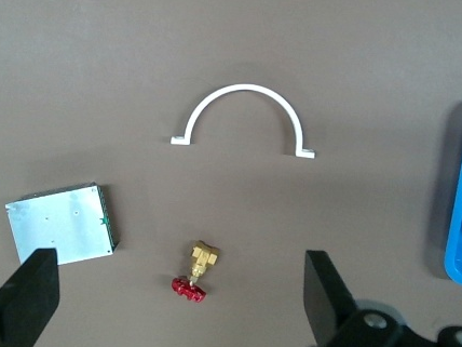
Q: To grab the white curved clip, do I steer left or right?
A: left
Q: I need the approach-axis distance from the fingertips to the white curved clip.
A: 40.9 cm
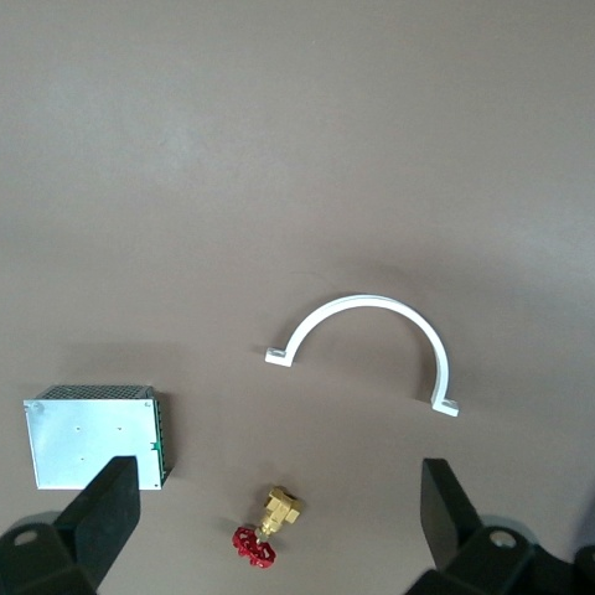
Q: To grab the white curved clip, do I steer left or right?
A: left
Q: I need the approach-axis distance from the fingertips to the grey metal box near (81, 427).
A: 30.2 cm
